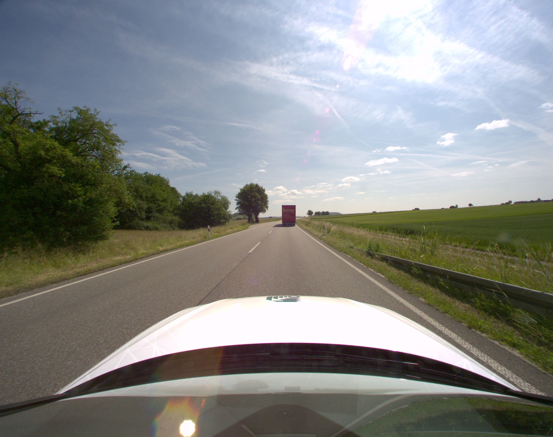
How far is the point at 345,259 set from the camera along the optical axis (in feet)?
25.2

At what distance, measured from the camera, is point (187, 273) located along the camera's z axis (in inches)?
238

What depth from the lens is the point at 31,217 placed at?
32.6ft

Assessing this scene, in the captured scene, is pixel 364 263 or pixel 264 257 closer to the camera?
pixel 364 263

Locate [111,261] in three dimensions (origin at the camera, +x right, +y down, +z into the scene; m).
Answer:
(-6.43, 1.68, 7.87)

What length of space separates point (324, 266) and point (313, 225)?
27891mm

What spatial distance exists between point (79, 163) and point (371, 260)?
47.4 ft

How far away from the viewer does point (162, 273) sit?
5988mm

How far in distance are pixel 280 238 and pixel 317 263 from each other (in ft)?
29.5

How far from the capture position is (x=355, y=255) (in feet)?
26.3

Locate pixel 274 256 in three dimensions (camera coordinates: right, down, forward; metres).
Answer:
(-0.23, 1.55, 8.36)

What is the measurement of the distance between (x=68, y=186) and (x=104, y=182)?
1.79 meters

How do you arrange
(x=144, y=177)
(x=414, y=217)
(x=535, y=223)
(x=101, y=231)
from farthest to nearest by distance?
(x=144, y=177) → (x=414, y=217) → (x=535, y=223) → (x=101, y=231)

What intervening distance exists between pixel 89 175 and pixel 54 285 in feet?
33.1

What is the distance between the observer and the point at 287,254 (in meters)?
8.85

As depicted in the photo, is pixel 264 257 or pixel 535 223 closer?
pixel 264 257

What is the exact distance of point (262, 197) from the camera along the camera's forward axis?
67.5 metres

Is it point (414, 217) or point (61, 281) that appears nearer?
point (61, 281)

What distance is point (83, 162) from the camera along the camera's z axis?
11006mm

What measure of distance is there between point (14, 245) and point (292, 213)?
1239 inches

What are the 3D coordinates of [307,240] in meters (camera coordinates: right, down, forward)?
(1.87, 1.58, 14.28)

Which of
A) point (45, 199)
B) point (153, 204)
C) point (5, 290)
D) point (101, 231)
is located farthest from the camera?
point (153, 204)

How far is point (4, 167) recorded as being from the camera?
1086cm
